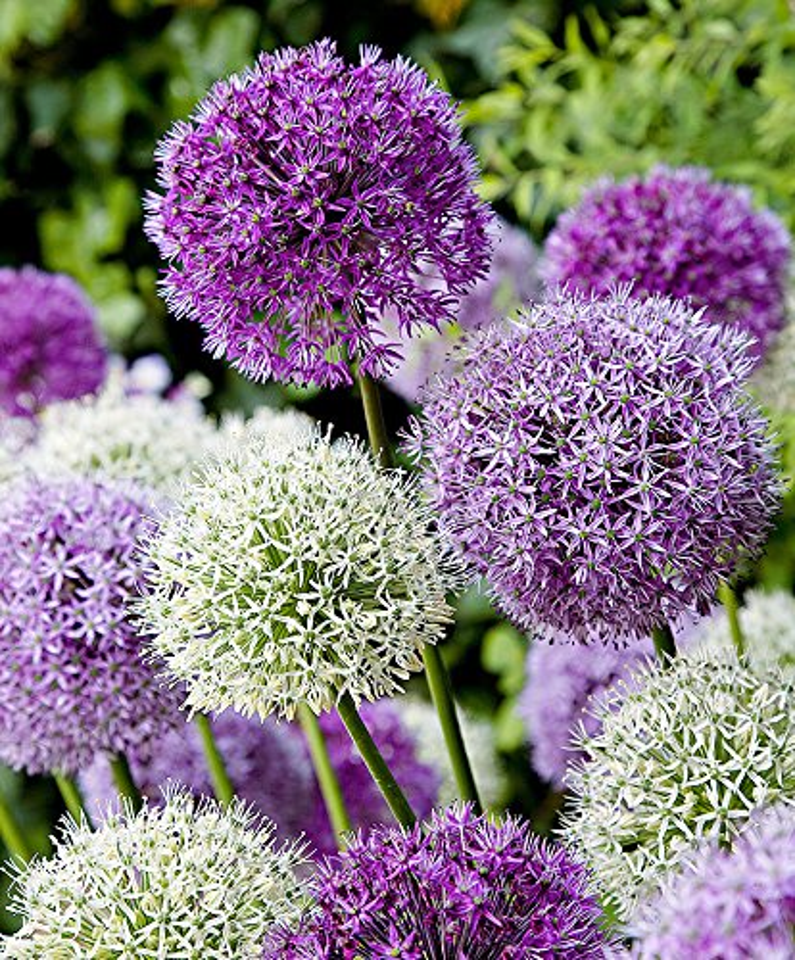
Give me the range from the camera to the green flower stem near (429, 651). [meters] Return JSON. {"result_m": 0.779}
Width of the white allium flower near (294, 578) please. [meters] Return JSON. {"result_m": 0.097}
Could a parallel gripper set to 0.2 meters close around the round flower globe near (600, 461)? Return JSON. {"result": true}
